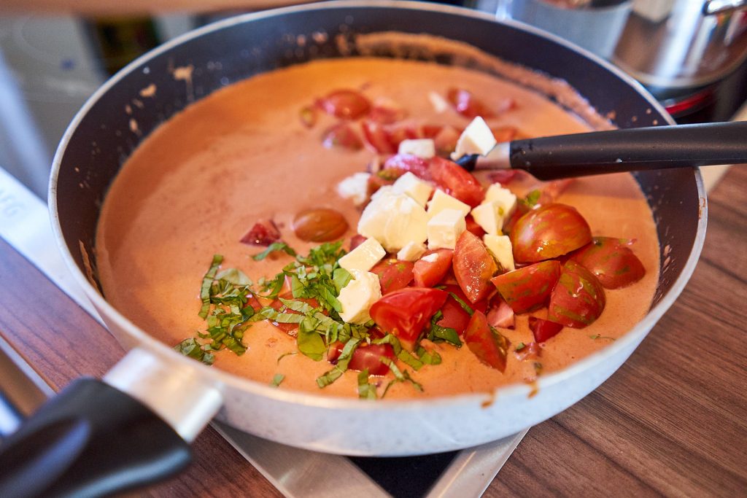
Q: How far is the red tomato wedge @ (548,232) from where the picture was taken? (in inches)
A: 13.8 in.
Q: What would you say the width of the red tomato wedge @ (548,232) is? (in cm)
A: 2.3 cm.
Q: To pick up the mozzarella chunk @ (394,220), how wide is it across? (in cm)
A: 2.5 cm.
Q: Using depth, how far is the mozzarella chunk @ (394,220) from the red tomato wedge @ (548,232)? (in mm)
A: 68 mm.
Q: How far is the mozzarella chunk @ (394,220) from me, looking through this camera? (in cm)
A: 35.0 cm.
